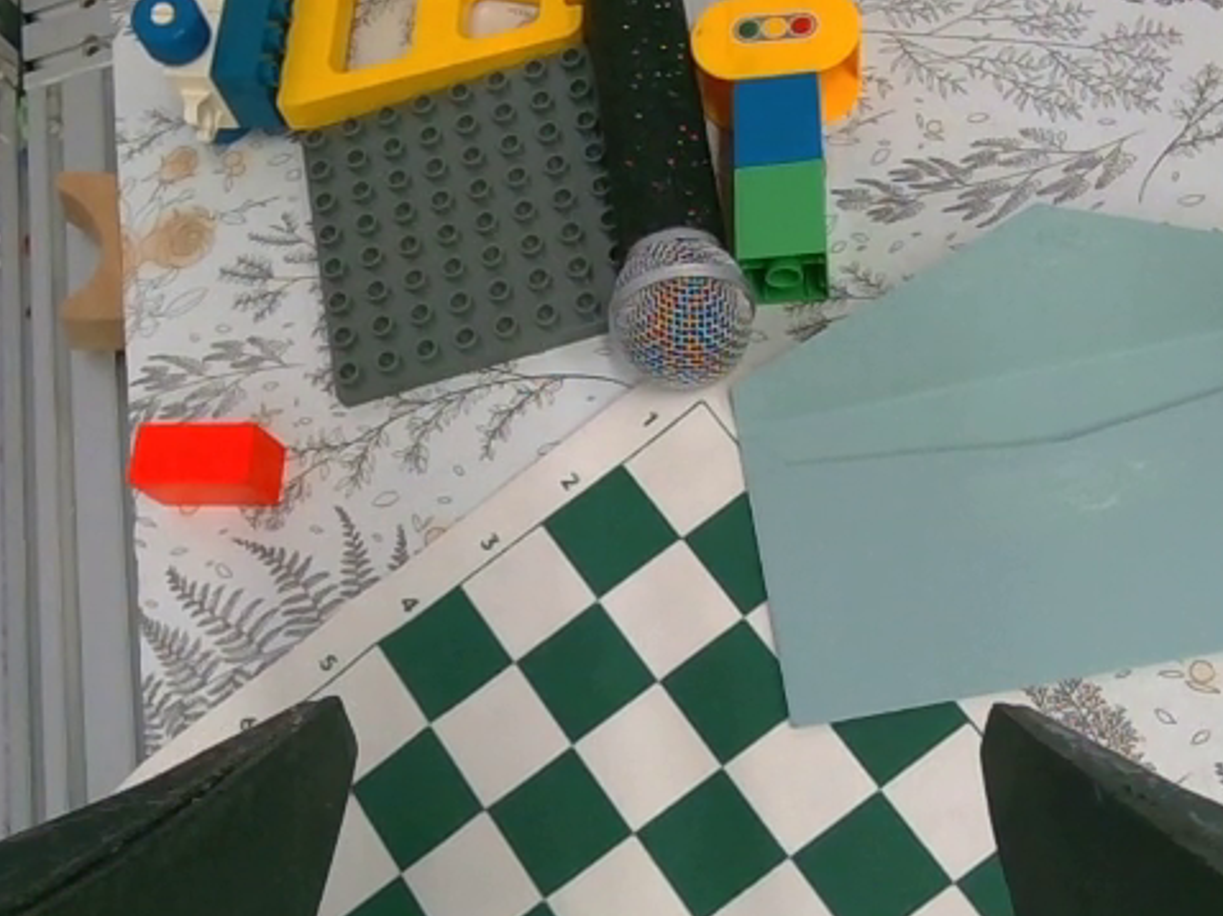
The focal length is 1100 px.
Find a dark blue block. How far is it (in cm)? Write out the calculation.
Position in the image: (776, 101)
Endpoints: (733, 121), (820, 121)
Size in the image = 820 - 733 = 87 px
Physical size ≈ 3.1 cm
Distance from the camera = focal length × physical size / size in the image = 1100 × 3.1 / 87 = 39.2 cm
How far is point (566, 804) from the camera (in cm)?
37.5
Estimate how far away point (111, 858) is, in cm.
9.0
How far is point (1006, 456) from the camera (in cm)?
38.1
